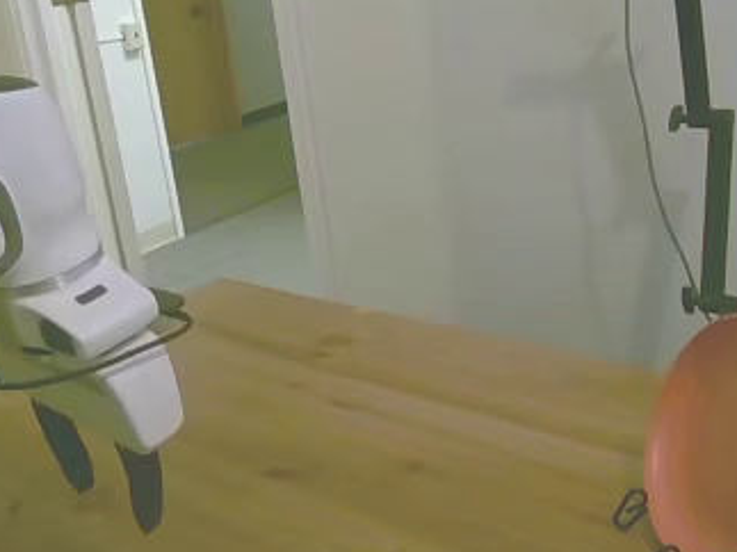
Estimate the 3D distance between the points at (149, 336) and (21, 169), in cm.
13.9
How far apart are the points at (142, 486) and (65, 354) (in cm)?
12.9
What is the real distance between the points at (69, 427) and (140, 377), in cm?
16.5
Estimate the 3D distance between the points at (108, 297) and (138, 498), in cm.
16.5
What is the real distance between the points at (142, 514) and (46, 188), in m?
0.262
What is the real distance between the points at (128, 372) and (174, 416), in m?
0.050
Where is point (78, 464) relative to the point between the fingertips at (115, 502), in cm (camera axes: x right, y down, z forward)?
-3.4, -2.5, 1.7
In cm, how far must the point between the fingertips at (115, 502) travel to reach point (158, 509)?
5.1
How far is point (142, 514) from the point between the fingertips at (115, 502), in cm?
5.4
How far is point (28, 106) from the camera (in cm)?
57.2
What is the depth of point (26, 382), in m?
0.687
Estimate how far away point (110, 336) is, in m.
0.580
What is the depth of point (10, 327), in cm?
60.7
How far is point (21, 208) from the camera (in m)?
0.563
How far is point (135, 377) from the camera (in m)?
0.590
